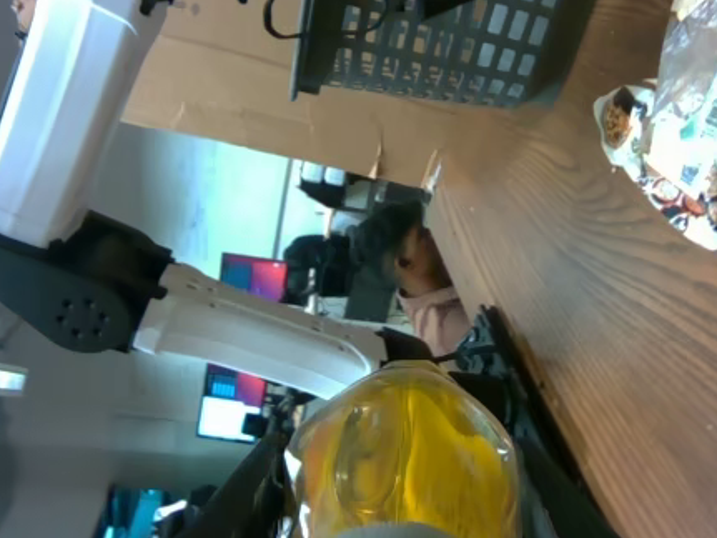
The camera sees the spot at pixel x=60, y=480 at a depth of 386.3 centimetres.
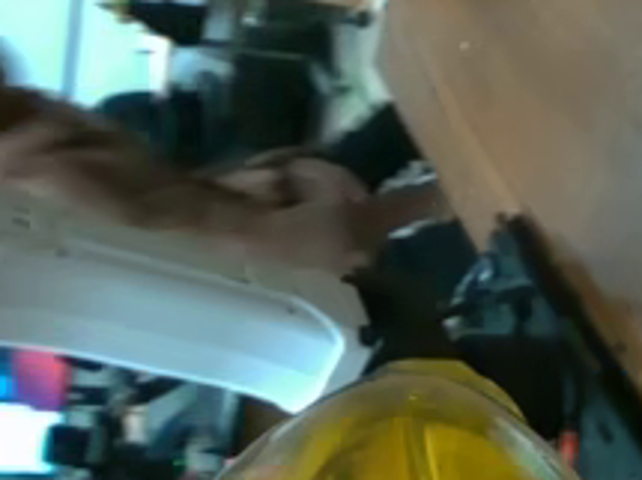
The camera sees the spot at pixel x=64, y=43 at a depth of 338.3 centimetres.
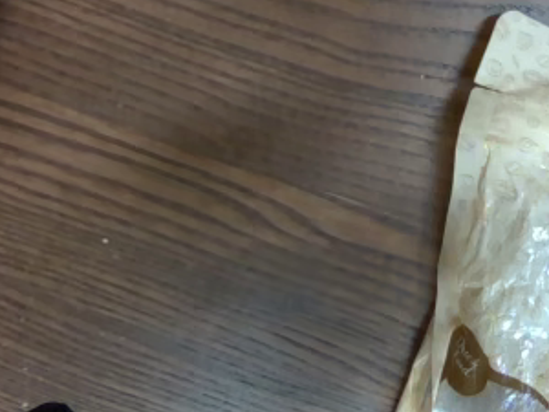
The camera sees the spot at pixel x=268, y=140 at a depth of 21.4 centimetres.
